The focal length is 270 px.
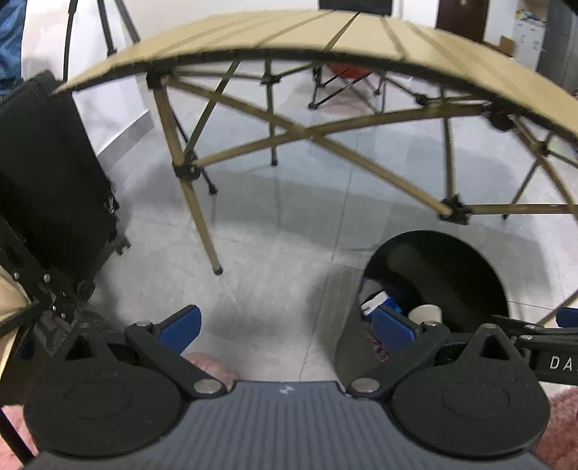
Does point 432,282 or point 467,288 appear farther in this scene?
point 432,282

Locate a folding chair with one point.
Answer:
(346, 83)

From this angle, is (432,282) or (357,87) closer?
(432,282)

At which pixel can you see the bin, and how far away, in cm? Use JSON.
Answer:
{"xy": [444, 260], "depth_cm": 36.1}

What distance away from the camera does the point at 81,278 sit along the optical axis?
0.558 m

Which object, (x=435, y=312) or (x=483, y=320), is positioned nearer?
(x=483, y=320)

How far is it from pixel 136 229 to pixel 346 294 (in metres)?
0.624

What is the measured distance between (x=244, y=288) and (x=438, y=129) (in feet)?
3.611

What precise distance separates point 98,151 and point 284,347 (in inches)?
40.58

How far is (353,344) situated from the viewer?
30.9 cm

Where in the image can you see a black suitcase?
[47, 173]

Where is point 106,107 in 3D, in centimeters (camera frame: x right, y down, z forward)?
(-74.7, -55.3, 82.3)

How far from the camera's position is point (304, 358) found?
501 millimetres

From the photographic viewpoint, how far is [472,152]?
36.89 inches

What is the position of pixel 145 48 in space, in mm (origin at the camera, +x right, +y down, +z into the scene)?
(-199, -269, 263)

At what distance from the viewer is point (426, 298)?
0.441 meters

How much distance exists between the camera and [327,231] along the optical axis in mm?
692

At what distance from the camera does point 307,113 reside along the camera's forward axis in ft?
3.577

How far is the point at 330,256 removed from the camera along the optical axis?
0.645 metres

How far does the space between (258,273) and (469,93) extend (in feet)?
1.808
